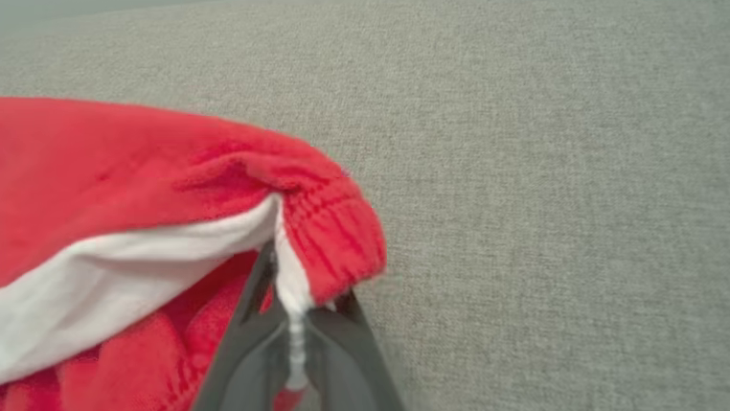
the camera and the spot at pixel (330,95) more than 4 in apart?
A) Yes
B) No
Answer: A
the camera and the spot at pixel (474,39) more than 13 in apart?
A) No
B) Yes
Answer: A
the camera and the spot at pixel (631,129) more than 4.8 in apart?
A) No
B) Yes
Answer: B
